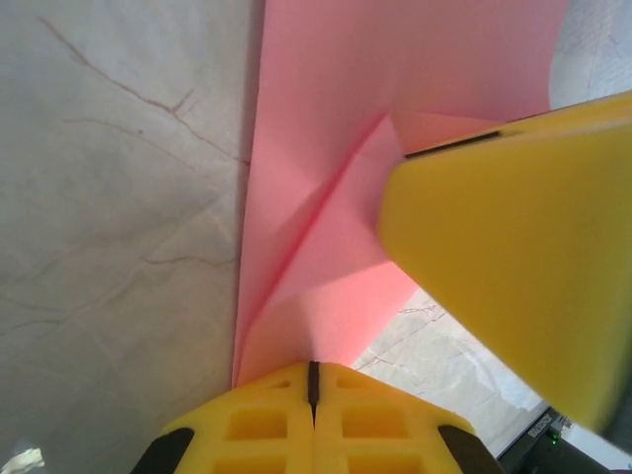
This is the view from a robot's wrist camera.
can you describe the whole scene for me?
a pink sheet that looks like paper lies on a pale marbled surface, with one part of it folded over. yellow gripper fingers come in from the bottom edge, and another big yellow piece reaches in from the right. a bit of dark equipment with a small green light shows in the bottom right corner.
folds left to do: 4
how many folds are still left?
there are 4 folds left to do.
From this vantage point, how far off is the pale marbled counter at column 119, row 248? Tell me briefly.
54 mm or so.
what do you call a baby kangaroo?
a baby kangaroo is called a joey.
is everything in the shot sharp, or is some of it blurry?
some of it is blurry, especially the yellow part on the right.
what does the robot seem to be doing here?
it looks like it's folding a sheet of pink paper.
